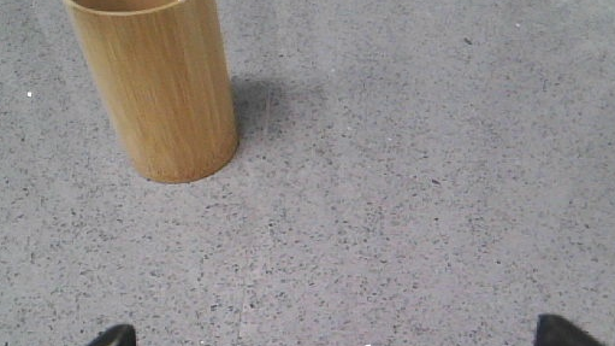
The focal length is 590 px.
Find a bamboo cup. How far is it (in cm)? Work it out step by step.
Location: (152, 47)
Edges: (98, 85), (220, 38)
Span in pixels = √((220 − 98)² + (85 − 38)²) = 131 px
Physical span ≈ 7.7 cm
Depth = focal length × physical span ÷ span in pixels = 590 × 7.7 ÷ 131 = 34.7 cm
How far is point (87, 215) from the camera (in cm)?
38.6
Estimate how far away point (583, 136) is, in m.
0.43
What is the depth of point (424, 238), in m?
0.37
